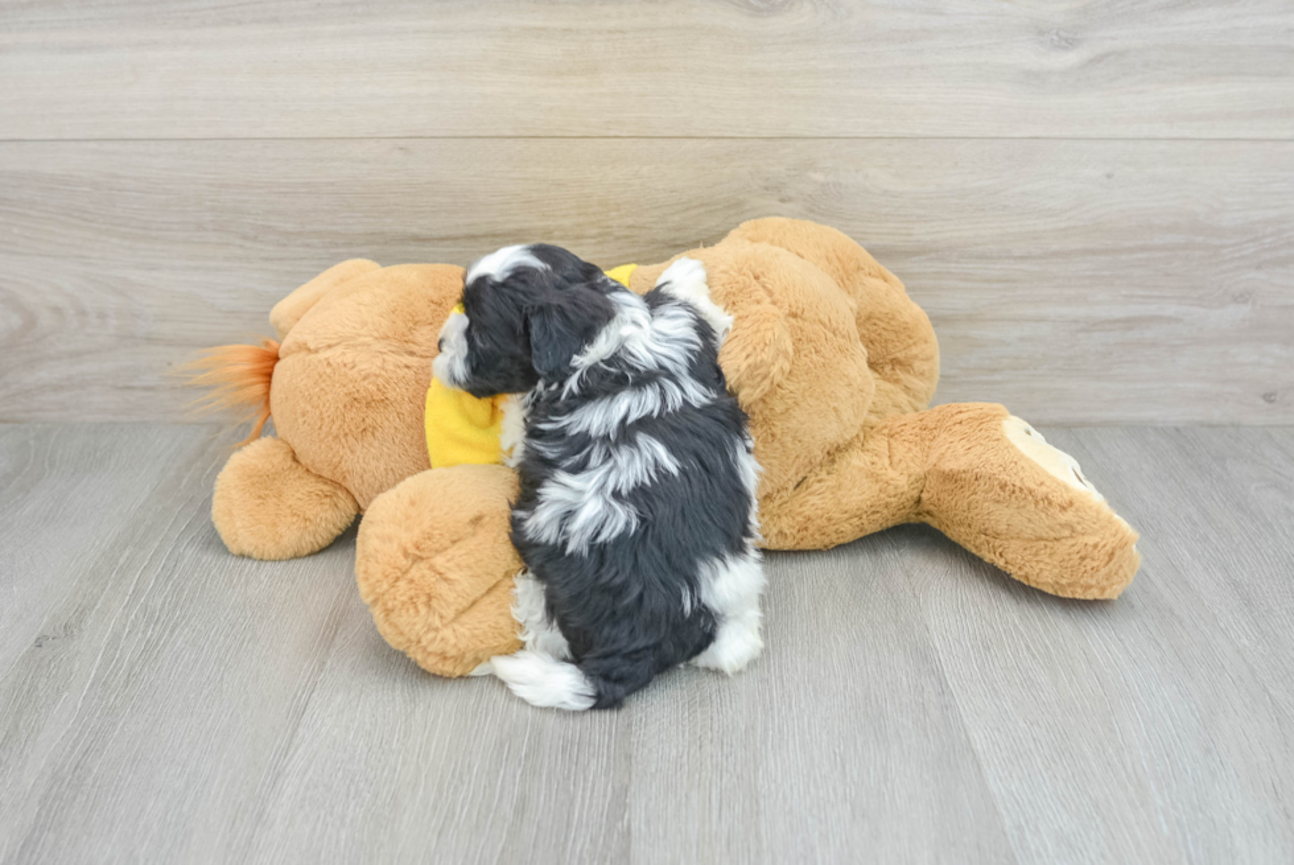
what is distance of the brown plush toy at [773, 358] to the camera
Estimated at 0.719 m.

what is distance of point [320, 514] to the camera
Estimated at 0.809 m.

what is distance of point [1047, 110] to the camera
Estimated at 0.867 m.

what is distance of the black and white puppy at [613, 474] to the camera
Estimated at 0.671 m.

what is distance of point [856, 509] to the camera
Estimated at 0.798 m.

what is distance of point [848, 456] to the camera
Estimated at 0.801 m.

